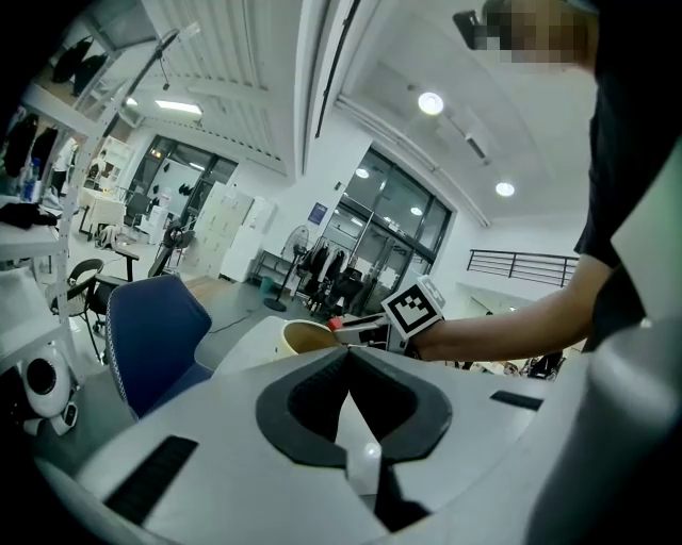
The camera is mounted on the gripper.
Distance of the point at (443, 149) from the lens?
3.54 meters
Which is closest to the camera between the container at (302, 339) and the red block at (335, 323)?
the red block
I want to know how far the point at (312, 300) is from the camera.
3.18 meters
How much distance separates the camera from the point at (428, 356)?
0.22 meters
